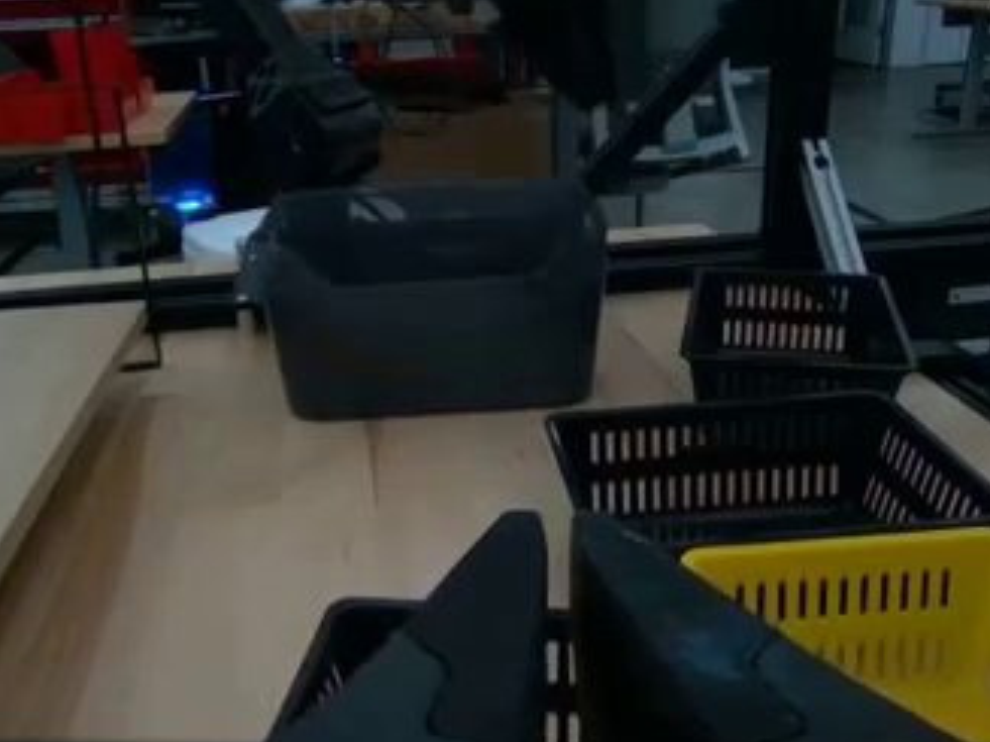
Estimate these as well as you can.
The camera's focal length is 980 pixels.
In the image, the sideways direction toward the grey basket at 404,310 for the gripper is left.
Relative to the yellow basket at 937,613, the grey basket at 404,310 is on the left in the image.
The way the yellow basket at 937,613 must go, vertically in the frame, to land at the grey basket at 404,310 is up.
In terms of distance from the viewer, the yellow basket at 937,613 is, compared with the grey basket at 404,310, closer.
